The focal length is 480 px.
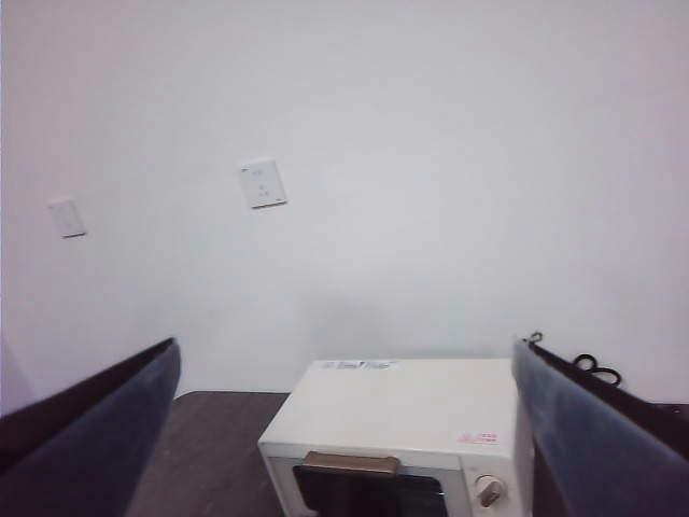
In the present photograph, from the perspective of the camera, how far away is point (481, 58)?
758 mm

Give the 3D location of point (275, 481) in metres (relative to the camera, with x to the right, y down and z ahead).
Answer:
(-0.118, 0.339, 0.734)

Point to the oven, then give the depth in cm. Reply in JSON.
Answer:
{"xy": [393, 442], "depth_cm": 63.6}

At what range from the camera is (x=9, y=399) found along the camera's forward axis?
1.458 m

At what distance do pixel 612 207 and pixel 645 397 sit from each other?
0.361m

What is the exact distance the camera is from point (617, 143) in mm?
740

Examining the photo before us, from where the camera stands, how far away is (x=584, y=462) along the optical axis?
3.98 inches

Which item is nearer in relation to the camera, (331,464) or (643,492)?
(643,492)

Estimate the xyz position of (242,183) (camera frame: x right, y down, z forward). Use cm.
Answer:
(-22.5, -14.9, 98.6)

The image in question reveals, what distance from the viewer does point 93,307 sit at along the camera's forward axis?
4.183 feet

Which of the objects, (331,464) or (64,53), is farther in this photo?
(64,53)

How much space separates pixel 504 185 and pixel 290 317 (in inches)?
21.04

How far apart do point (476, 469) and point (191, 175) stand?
0.777 meters

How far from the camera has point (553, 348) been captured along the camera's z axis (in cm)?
89.4

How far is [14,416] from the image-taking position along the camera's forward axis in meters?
0.084

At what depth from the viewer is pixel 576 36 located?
0.706 m

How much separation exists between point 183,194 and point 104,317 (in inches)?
18.37

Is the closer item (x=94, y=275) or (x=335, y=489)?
(x=335, y=489)
